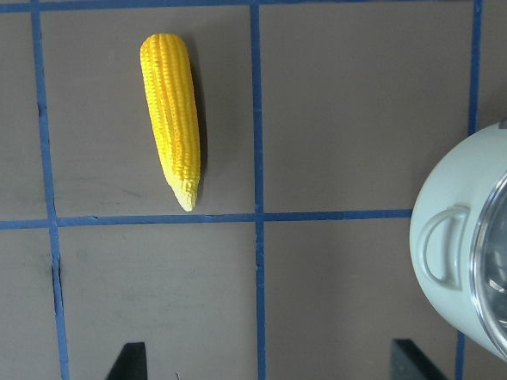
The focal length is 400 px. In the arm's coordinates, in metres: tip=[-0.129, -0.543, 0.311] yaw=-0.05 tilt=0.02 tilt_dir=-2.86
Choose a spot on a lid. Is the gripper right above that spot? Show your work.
Lid: at (483, 270)
Going straight down, the gripper lands at: (248, 228)
Gap right in the picture ≈ 0.193 m
Gap up in the picture ≈ -0.015 m
Picture right, in the arm's axes = (cos(yaw), sin(yaw)) = (cos(-0.05), sin(-0.05)) = (0.999, -0.050)
Picture up, in the arm's axes = (-sin(yaw), cos(yaw)) = (0.050, 0.999)
Move = gap right · picture right + gap up · picture up = 0.193 · (0.999, -0.050) + (-0.015) · (0.050, 0.999) = (0.192, -0.025) m
New position = tip + move = (-0.129, -0.543) + (0.192, -0.025) = (0.063, -0.568) m
Distance to move = √(0.192² + (-0.025)²) = 0.194 m
Lined up (within 0.02 m)? 0.194 ≥ 0.02, so no
